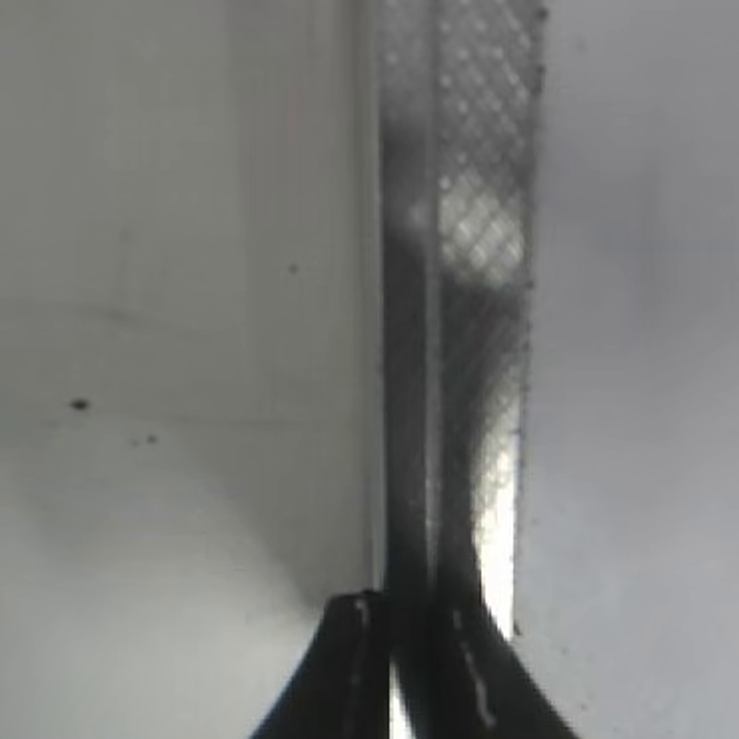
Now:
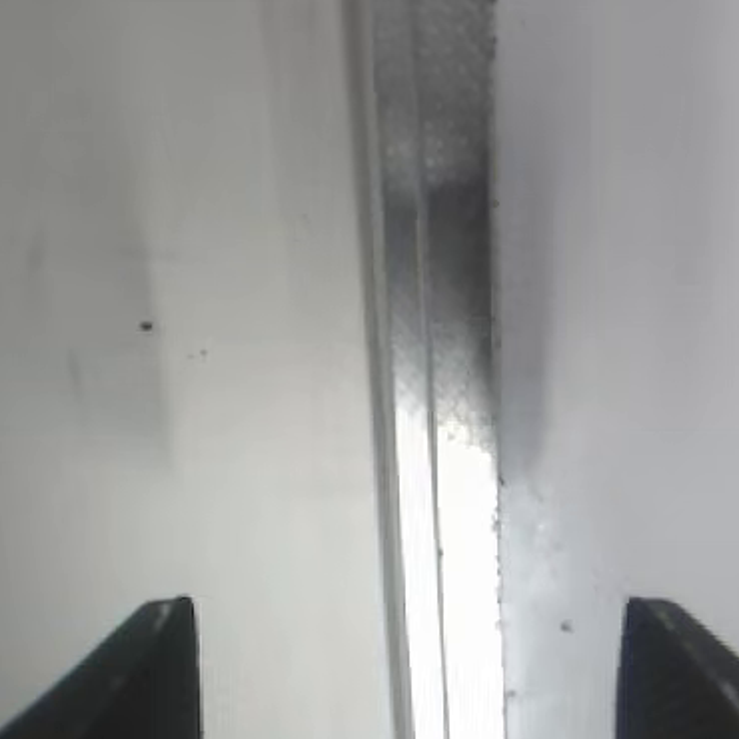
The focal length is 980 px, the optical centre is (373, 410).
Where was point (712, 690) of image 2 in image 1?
on the gripper
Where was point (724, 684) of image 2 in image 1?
on the gripper
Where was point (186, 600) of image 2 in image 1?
on the gripper
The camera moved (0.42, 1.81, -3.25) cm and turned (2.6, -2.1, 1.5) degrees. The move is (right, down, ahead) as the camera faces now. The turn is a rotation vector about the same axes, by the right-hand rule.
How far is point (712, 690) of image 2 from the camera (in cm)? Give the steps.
Match in image 1: it moves with the camera, so can't triangulate
Depth ≈ 9.3 cm
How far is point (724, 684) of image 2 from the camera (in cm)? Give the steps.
Match in image 1: it moves with the camera, so can't triangulate
Depth ≈ 9.4 cm
